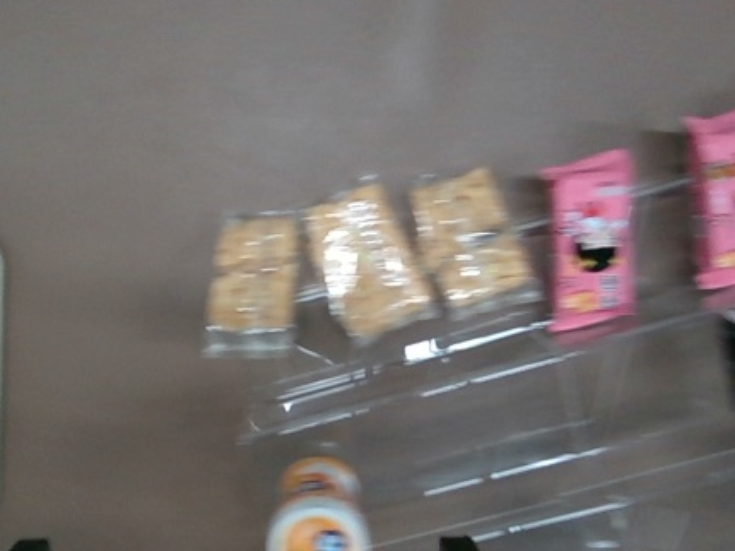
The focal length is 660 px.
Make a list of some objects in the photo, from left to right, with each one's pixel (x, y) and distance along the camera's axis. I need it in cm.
- clear cracker packet: [252, 291], 49.3 cm
- clear cracker packet: [370, 272], 49.3 cm
- clear cracker packet: [467, 242], 48.4 cm
- pink snack packet: [592, 199], 45.0 cm

